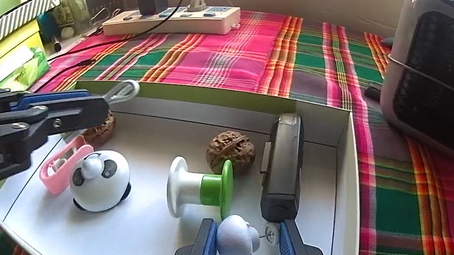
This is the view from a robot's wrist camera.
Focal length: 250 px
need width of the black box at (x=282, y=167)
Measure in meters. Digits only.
0.018
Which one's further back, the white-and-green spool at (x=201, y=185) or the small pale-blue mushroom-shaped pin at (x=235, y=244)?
white-and-green spool
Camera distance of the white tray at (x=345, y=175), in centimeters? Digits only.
14.0
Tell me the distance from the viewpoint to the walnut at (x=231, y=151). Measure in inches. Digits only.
5.8
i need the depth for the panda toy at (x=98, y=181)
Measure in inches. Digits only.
5.4
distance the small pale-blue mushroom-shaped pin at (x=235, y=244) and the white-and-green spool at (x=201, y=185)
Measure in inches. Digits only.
1.5
